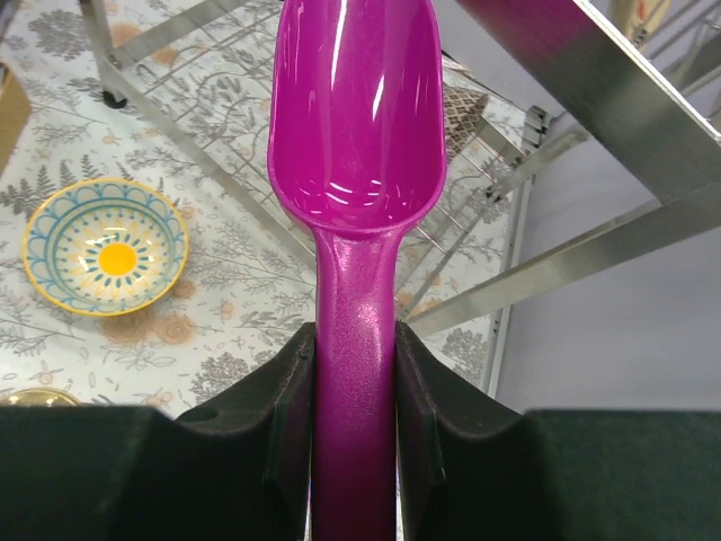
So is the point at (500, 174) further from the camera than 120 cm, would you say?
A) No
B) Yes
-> A
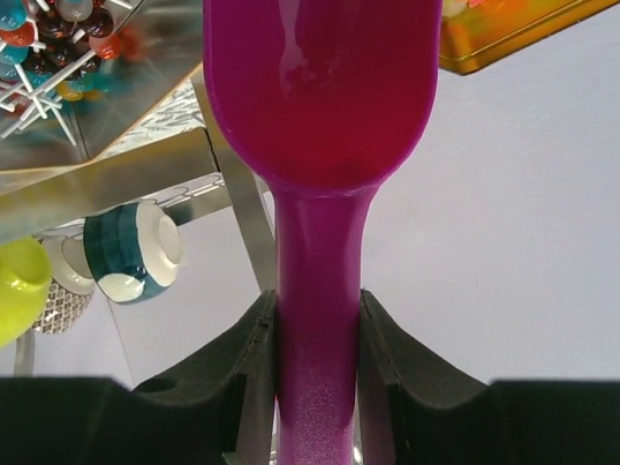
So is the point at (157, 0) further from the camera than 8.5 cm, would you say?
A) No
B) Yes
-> B
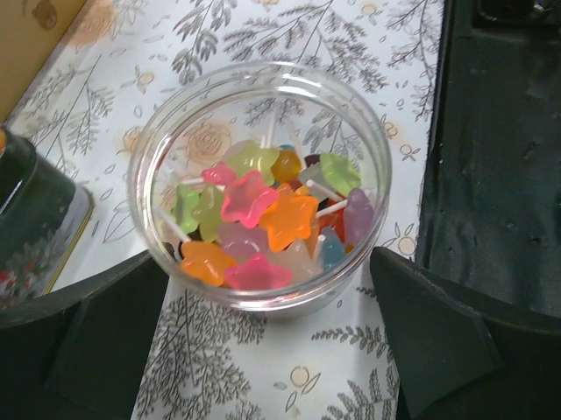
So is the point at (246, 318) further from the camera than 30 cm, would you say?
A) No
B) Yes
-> A
